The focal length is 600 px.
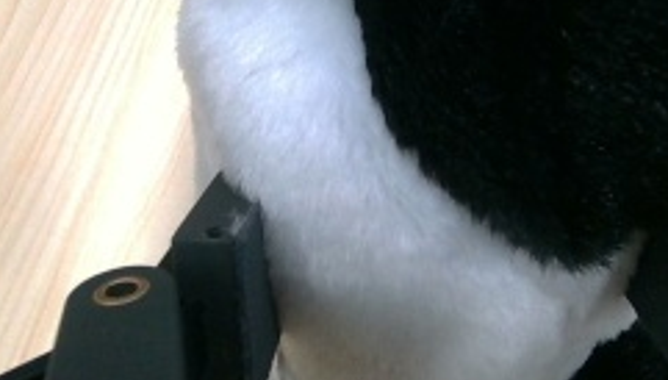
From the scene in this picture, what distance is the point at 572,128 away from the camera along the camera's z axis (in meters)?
0.067

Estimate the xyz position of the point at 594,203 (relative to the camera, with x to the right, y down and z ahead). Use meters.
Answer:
(0.030, 0.002, 0.068)

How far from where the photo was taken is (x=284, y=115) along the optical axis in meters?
0.083

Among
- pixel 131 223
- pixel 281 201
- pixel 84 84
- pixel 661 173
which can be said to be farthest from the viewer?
pixel 84 84

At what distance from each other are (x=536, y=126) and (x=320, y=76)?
0.099 feet

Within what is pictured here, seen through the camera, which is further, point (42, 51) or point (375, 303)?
point (42, 51)

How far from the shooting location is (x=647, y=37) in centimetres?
6.0

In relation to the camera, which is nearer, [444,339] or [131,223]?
[444,339]

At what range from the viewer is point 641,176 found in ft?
0.210

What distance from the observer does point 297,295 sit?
88 millimetres

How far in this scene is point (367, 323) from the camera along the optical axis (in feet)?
0.285

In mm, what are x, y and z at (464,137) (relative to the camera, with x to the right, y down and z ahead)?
(16, -7, 74)

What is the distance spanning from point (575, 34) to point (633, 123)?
12mm

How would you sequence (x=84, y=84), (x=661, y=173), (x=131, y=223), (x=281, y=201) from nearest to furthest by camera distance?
(x=661, y=173) → (x=281, y=201) → (x=131, y=223) → (x=84, y=84)

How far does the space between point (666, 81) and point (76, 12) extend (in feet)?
0.906

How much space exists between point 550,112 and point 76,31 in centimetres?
25.8

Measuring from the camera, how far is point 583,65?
6.4 centimetres

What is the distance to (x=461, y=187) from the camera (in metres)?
0.076

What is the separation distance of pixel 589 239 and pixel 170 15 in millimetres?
245

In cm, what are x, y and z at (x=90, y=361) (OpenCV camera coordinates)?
(-2.1, 1.5, 5.8)

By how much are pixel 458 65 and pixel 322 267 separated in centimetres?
3.3

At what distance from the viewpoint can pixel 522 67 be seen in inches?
2.69

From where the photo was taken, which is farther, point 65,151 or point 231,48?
point 65,151
